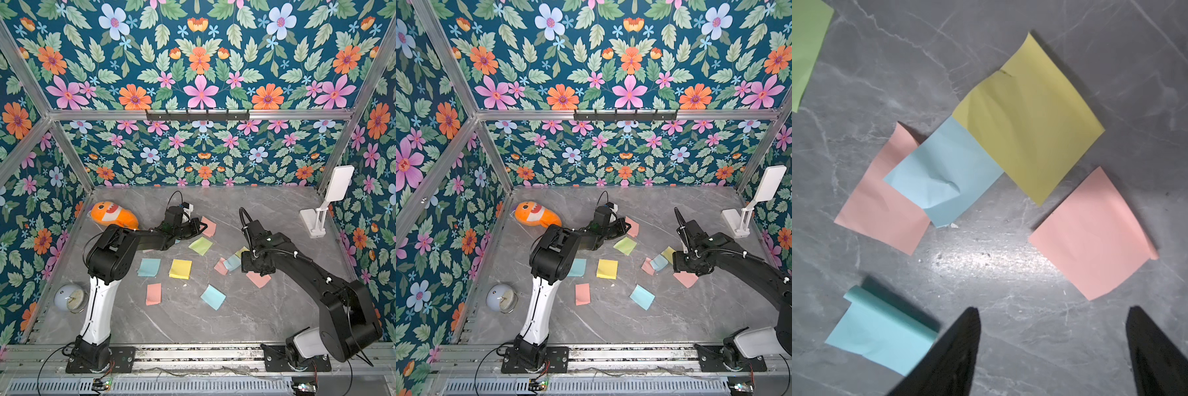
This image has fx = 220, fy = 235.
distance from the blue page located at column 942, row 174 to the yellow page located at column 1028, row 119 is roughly 7.1 centimeters
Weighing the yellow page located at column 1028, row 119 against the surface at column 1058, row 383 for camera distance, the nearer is the yellow page located at column 1028, row 119.
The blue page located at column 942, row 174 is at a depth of 17.1 centimeters.
